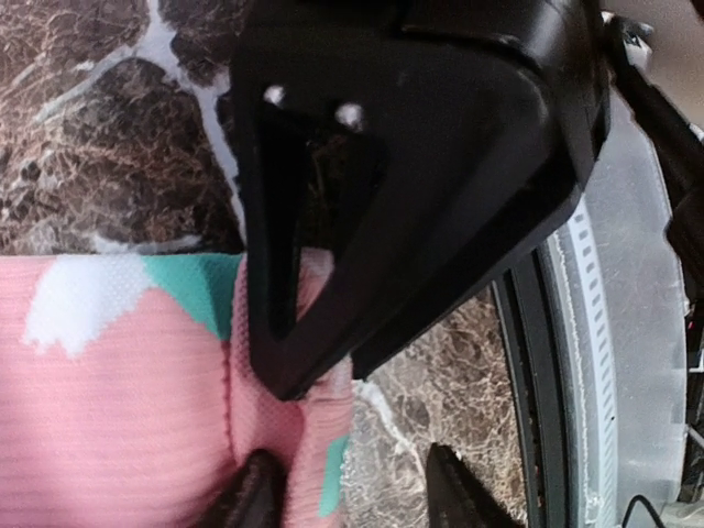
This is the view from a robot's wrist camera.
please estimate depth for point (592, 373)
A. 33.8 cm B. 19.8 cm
B
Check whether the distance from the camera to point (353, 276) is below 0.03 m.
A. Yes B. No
B
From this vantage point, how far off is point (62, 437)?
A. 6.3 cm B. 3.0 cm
A
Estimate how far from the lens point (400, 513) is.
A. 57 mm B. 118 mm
B
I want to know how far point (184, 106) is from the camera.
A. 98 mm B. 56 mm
A
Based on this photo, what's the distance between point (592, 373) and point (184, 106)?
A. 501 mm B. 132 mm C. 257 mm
C
